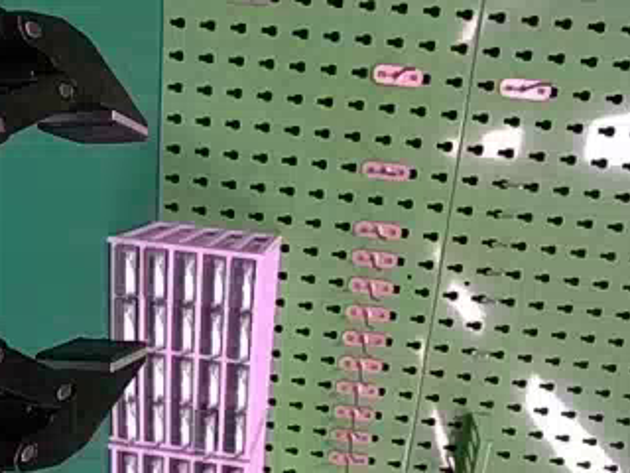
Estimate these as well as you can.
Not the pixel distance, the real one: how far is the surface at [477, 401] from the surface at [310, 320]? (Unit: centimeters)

about 34.0 cm

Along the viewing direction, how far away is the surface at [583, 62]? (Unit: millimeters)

about 665 mm

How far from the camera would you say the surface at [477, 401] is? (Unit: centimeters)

about 76.2 cm

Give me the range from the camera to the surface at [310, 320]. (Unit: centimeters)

about 76.1 cm

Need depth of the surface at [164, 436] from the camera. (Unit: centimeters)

about 65.5 cm

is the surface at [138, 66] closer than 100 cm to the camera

yes

